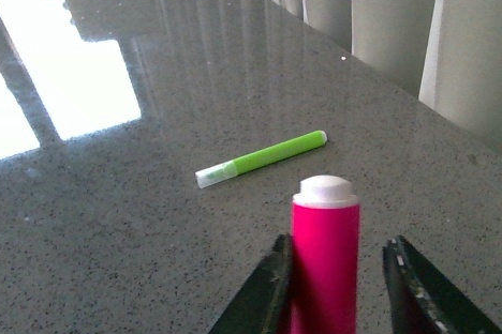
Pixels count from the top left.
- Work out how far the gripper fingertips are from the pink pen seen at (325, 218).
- 15 mm
